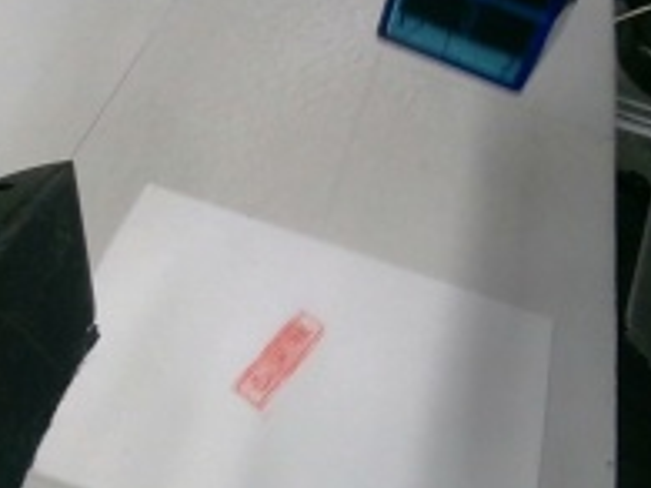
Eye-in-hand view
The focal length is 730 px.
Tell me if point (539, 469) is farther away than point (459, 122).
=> Nope
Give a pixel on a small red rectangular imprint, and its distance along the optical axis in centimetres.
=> (275, 362), 22 cm
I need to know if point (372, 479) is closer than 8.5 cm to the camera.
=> Nope
